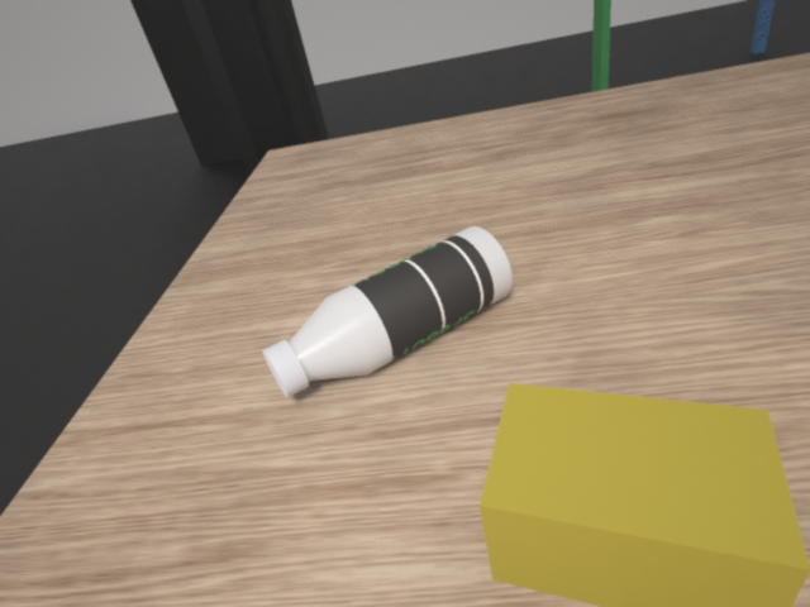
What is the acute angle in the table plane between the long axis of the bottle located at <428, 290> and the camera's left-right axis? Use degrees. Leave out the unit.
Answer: 33
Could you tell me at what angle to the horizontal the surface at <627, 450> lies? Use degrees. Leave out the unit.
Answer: 0
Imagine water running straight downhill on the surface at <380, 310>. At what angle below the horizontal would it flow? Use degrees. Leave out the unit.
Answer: 44
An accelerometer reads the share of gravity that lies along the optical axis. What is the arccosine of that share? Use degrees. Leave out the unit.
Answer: 56
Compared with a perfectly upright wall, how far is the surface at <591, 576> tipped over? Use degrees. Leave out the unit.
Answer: 0
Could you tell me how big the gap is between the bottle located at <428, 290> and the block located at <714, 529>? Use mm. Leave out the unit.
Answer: 87
